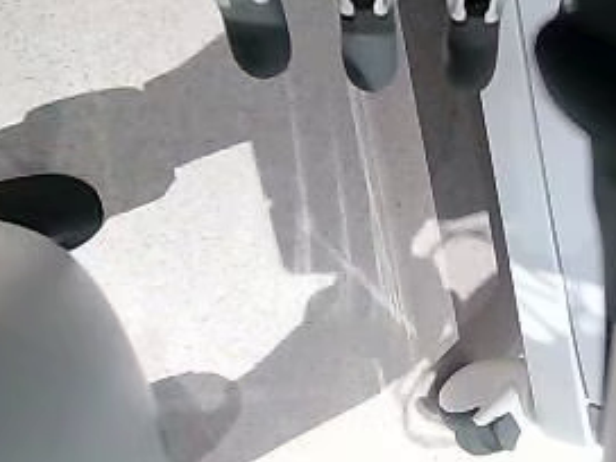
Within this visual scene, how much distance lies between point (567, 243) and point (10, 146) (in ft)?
1.543

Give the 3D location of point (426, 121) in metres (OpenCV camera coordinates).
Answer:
(0.127, -0.117, 0.736)

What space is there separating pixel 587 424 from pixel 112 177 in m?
0.472

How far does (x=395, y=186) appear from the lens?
2.445 ft

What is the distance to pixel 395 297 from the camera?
74.3 centimetres

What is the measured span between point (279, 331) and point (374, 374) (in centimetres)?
11.6

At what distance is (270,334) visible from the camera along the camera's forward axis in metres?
0.699

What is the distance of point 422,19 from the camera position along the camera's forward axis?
2.384 ft

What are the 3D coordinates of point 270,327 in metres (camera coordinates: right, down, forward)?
(-0.036, 0.095, 0.699)

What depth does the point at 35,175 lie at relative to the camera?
2.045ft

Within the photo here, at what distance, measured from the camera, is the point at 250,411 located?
693mm

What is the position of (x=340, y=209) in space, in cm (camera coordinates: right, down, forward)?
(3.5, -2.3, 72.5)

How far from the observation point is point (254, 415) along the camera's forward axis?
69.3 centimetres

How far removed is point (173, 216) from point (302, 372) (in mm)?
199

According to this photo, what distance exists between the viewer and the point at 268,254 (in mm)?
700

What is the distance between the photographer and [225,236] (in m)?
0.688

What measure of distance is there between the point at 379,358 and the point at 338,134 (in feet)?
0.788
